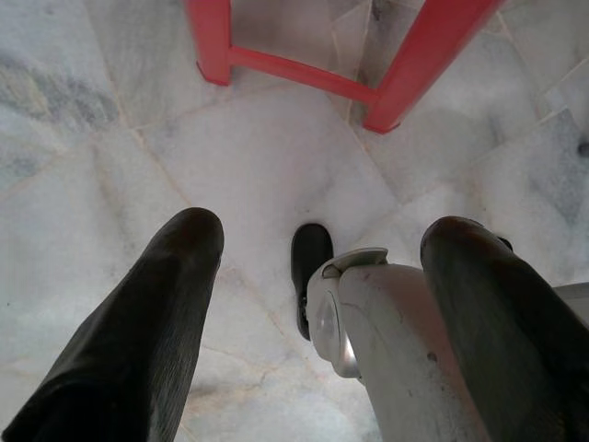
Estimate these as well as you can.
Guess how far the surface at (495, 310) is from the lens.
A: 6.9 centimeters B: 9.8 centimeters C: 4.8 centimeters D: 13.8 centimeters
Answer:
A
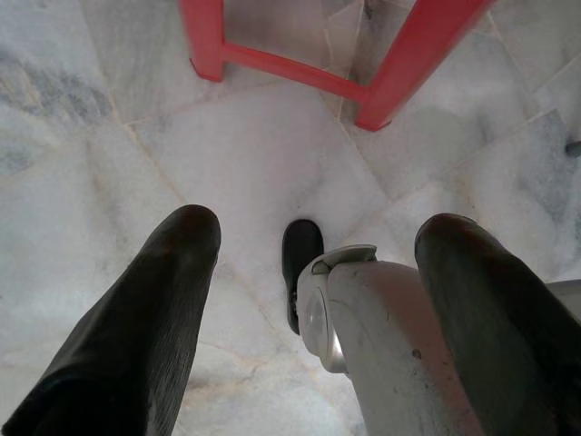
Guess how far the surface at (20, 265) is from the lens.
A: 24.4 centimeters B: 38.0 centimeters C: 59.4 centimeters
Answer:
C
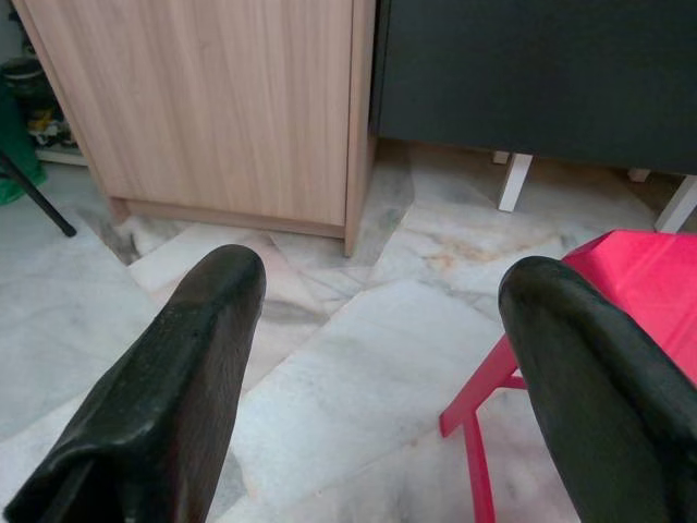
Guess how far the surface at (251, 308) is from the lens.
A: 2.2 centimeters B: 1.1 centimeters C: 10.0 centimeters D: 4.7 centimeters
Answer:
C
